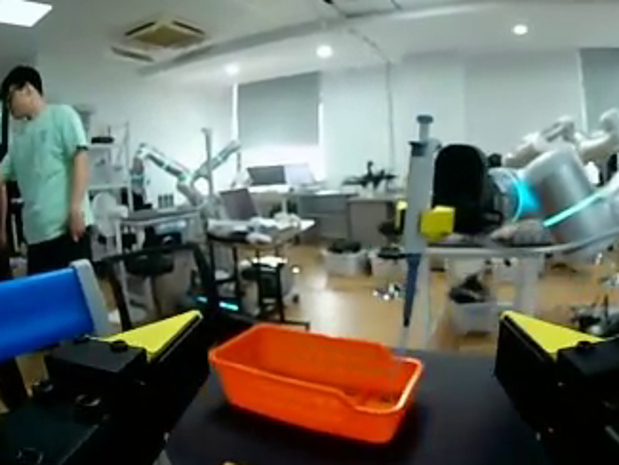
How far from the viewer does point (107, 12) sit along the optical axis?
2.956 metres

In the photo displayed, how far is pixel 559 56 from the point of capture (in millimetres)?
4082

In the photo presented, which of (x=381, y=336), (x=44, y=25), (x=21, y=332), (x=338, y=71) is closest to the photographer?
(x=21, y=332)

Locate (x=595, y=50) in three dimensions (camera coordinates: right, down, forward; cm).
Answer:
(366.8, -222.8, 385.3)

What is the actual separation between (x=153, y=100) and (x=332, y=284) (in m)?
3.647

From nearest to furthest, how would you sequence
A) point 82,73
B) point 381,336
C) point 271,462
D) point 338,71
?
1. point 271,462
2. point 381,336
3. point 82,73
4. point 338,71

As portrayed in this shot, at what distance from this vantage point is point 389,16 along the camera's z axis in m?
3.439

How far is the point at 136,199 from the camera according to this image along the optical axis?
16.033 feet

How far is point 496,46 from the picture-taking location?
4.238m

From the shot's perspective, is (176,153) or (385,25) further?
(176,153)

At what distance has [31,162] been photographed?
1.503m

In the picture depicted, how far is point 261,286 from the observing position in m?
2.901

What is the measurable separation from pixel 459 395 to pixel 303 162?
5358mm

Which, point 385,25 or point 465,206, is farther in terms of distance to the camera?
point 385,25

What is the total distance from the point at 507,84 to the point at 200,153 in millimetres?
4557

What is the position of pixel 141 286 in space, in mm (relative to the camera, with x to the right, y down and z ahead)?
(-1452, 506, 3295)

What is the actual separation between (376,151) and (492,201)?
4.989 meters

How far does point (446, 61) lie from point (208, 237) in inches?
161.35

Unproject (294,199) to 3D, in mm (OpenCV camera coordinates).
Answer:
(-221, -480, 5885)

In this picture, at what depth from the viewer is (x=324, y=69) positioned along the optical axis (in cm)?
539.3

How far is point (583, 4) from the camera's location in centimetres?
262.9

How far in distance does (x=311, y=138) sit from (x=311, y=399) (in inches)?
212.53

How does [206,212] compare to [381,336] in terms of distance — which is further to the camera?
[206,212]
